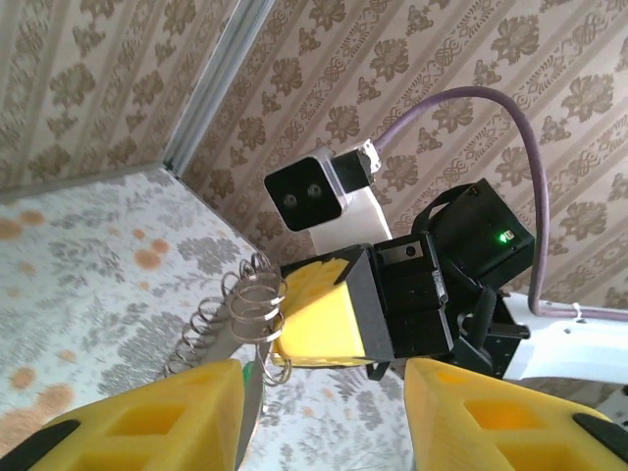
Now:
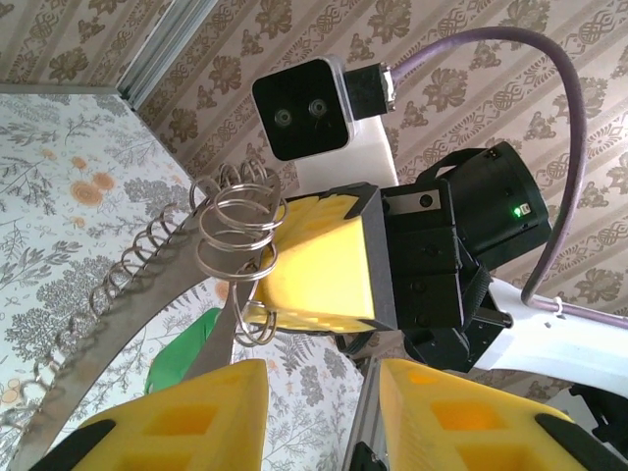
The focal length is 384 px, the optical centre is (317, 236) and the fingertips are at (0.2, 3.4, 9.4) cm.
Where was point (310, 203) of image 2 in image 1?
[315, 268]
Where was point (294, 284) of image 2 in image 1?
[301, 338]
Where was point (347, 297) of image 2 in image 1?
[341, 343]
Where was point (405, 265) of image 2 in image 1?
[399, 305]
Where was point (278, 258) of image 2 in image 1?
[285, 322]
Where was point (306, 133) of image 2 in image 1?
[309, 210]
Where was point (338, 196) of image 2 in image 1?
[335, 260]
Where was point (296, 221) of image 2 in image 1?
[303, 286]
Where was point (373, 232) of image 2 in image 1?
[360, 288]
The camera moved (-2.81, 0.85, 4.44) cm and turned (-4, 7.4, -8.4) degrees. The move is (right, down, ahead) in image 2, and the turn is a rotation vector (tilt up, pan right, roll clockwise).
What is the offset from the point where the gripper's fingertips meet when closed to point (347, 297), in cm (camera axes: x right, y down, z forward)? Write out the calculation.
Same point in image 1: (341, 343)
Lens distortion: small
Corrected for the turn = (341, 343) rotated by (4, -7.4, 8.4) degrees = (278, 314)
Parallax in x = 278 - 347 = -69 px
Pixels from centre = 278 - 317 = -39 px
Depth = (focal length * move right - pixels from centre * move ahead) / parallax = (384 * (-2.81) - (-39) * 4.44) / (-69) = (-1079.04 - (-173.16)) / (-69) = -905.88 / (-69) = 13.1 cm
Right of the camera = (x - centre x) * depth / focal length = (347 - 317) * 13.1 / 384 = 1.0 cm
Down from the camera = (y - centre y) * depth / focal length = (297 - 236) * 13.1 / 384 = 2.1 cm
Offset = (right, down, depth) - fingertips = (1.0, 2.1, 13.1) - (0.2, 3.4, 9.4) = (0.8, -1.3, 3.7) cm
Between the fingers? no
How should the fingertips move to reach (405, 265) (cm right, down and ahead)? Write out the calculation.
Same point in image 1: (399, 305)
Lens distortion: small
Corrected for the turn = (399, 305) rotated by (4, -7.4, 8.4) degrees = (339, 284)
Parallax in x = 339 - 405 = -66 px
Pixels from centre = 339 - 317 = 22 px
Depth = (focal length * move right - pixels from centre * move ahead) / parallax = (384 * (-2.81) - 22 * 4.44) / (-66) = (-1079.04 - 97.68) / (-66) = -1176.72 / (-66) = 17.8 cm
Right of the camera = (x - centre x) * depth / focal length = (405 - 317) * 17.8 / 384 = 4.1 cm
Down from the camera = (y - centre y) * depth / focal length = (265 - 236) * 17.8 / 384 = 1.3 cm
Offset = (right, down, depth) - fingertips = (4.1, 1.3, 17.8) - (0.2, 3.4, 9.4) = (3.9, -2.1, 8.4) cm
Between the fingers? no
